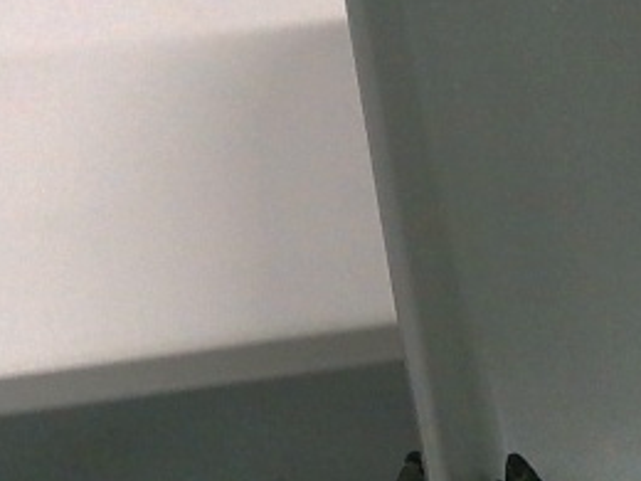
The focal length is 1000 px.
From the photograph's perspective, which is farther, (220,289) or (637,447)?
(220,289)

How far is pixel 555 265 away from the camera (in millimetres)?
116

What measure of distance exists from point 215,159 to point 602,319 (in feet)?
0.492

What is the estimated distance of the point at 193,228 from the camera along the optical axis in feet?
0.780

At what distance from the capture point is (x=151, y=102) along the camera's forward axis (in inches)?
10.10

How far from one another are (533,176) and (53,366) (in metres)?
0.135

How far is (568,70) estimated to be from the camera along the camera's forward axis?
0.131 meters

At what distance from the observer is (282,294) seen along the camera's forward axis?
0.754 ft

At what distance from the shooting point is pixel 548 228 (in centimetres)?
11.8

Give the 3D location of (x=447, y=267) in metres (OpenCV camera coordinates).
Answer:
(0.015, 0.003, 0.116)

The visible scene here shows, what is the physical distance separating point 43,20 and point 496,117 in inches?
7.08

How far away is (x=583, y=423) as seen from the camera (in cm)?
10.6

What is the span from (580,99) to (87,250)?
140 mm

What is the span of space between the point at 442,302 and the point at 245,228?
0.420ft

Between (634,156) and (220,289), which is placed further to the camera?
(220,289)

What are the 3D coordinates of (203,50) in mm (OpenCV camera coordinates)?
(-31, -50, 266)

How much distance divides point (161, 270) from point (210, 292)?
0.013 metres

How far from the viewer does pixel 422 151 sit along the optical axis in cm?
12.5

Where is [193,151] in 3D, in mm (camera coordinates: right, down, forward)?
(-31, -22, 248)

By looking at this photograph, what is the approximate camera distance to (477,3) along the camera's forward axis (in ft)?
0.452
